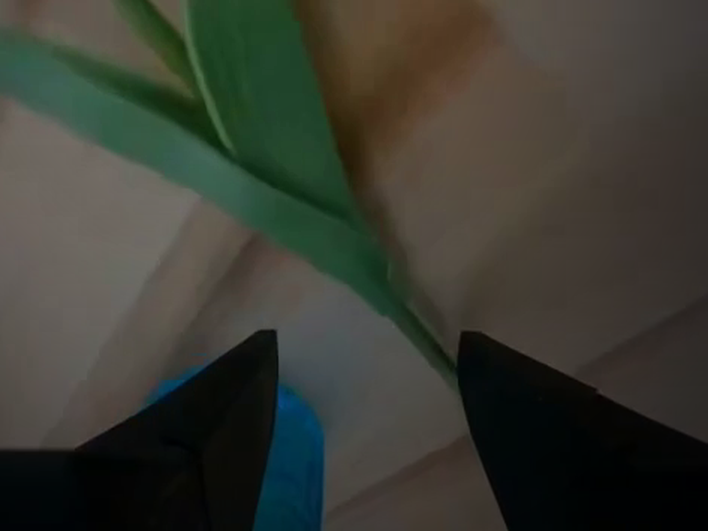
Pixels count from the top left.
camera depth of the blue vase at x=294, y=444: 5.0 inches.
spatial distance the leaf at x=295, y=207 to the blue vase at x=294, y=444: 2.5 inches.
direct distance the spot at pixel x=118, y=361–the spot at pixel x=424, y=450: 3.8 inches.
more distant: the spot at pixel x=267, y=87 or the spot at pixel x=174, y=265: The spot at pixel x=174, y=265.
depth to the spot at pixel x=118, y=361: 5.7 inches.
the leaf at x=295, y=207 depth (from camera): 4.1 inches.
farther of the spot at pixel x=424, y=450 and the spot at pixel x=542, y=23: The spot at pixel x=424, y=450.
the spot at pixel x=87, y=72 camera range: 3.7 inches.
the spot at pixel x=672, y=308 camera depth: 4.3 inches.
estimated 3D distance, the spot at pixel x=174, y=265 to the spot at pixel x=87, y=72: 1.9 inches.
